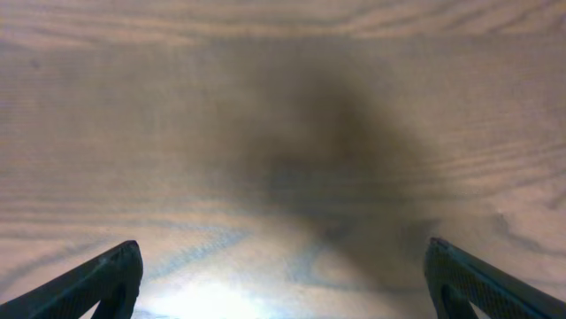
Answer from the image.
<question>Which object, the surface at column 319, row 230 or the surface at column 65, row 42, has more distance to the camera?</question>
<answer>the surface at column 65, row 42</answer>
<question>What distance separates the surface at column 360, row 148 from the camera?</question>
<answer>around 9.9 inches</answer>
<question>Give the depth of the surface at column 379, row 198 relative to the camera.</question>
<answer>around 9.4 inches</answer>
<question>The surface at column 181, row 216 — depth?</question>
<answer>around 9.0 inches</answer>
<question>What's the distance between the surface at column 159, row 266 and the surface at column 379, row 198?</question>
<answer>around 7.2 inches</answer>
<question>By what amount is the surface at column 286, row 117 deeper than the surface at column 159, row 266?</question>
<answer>around 1.5 inches</answer>
